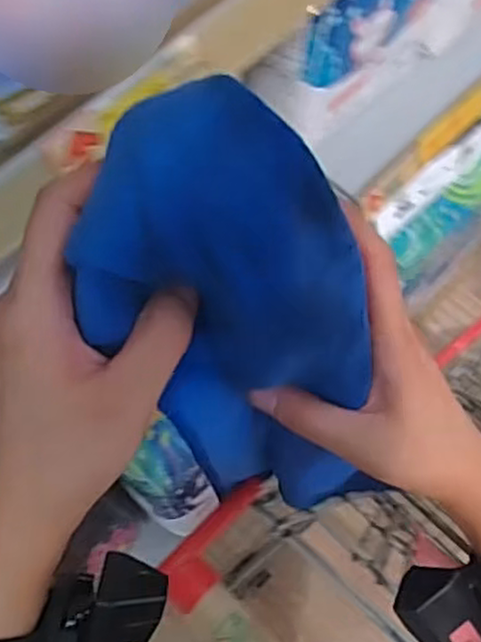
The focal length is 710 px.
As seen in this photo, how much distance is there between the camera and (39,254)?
0.251 metres

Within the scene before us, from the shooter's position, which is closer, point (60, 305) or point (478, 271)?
point (60, 305)

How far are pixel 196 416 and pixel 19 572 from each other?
0.296 ft

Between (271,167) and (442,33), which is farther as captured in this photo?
(442,33)

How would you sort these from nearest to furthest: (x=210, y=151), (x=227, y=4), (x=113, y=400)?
(x=210, y=151) < (x=113, y=400) < (x=227, y=4)

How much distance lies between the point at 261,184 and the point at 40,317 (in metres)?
0.086

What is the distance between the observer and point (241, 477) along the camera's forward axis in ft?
1.521

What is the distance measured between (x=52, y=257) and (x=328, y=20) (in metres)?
0.604

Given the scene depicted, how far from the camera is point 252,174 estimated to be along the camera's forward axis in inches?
9.13

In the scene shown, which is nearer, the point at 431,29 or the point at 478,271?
the point at 431,29

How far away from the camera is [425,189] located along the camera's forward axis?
42.41 inches

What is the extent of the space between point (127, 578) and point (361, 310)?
15.0 cm

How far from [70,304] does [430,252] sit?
3.038 ft

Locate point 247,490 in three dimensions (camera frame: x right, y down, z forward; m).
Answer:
(0.005, 0.112, 0.466)

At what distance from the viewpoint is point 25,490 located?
0.253 m

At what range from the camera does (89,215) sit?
0.244 metres

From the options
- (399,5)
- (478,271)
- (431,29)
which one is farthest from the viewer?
(478,271)

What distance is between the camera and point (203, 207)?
232 millimetres

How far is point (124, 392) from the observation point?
25.2 centimetres

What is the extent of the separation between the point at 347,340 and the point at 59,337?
0.111m

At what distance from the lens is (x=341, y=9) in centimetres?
75.9

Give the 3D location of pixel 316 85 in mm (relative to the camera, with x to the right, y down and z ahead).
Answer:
(91, -274, 858)

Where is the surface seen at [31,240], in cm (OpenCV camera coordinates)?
(-7.1, -2.7, 25.4)
